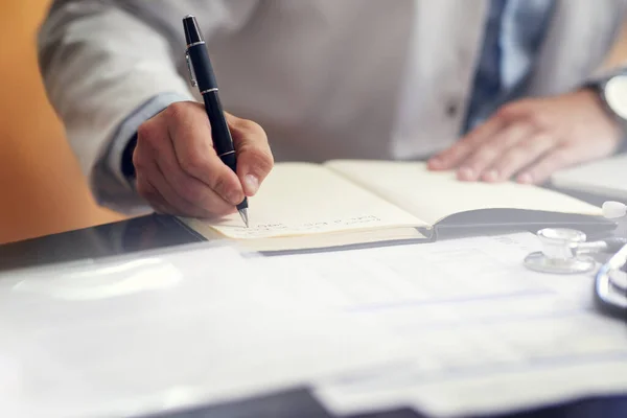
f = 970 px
depth of the stethoscope chest piece
No need to be exact. Answer in a sentence.
Answer: The estimated depth of the stethoscope chest piece from the camera is 22 inches.
Of the spot at pixel [401, 326] and the spot at pixel [233, 179], which has the smaller depth? Answer in a sentence.
Answer: The spot at pixel [401, 326] and the spot at pixel [233, 179] differ in depth, and the closer of them is the spot at pixel [401, 326].
By how much does the camera's distance to the spot at pixel [339, 62] exceed its distance to the black pen at [210, 96]? No need to be exact. Answer in a sentence.
Answer: Relative to the camera, the spot at pixel [339, 62] is deeper than the black pen at [210, 96] by 12 inches.
Quick one: depth of the open notebook? No need to be exact. Answer in a sentence.
Answer: In this image, the depth of the open notebook is roughly 26 inches.
What distance is the spot at pixel [310, 84] from the camera at? No need to be exact. Answer in a sentence.
Answer: In camera coordinates, the spot at pixel [310, 84] has a depth of 36 inches.
Find the distance between the open notebook at [389, 207] and the black pen at [210, 96]. No need to be exact. Reply in plain English.
Answer: Straight-line distance, the open notebook at [389, 207] to the black pen at [210, 96]: 5 inches.
